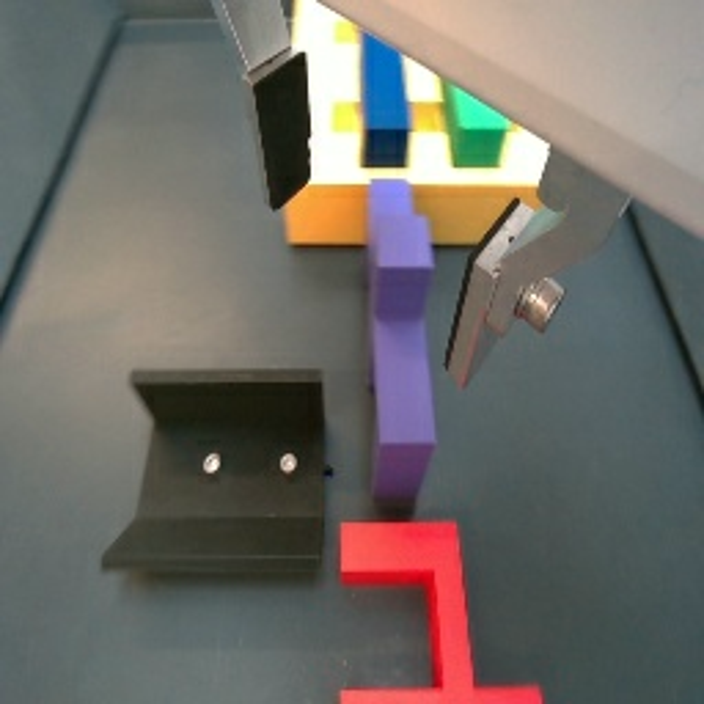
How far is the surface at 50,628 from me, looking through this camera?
The surface at 50,628 sits about 0.250 m away.
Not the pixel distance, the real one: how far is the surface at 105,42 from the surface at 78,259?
Straight line: 0.246 m.
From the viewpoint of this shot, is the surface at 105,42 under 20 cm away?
Nope
